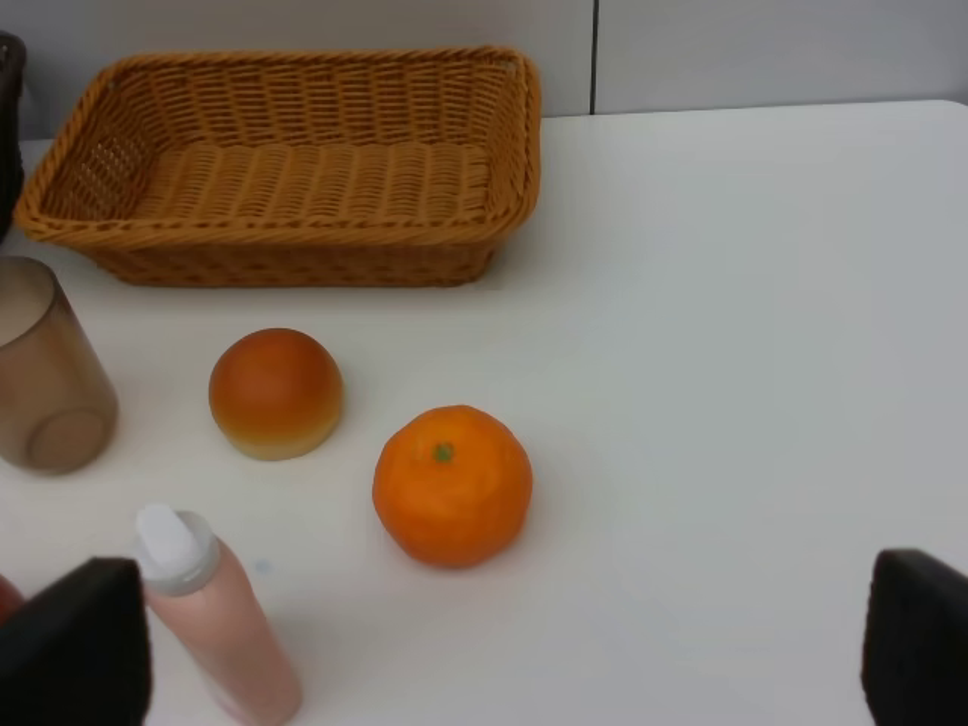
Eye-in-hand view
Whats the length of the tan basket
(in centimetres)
29.9 cm
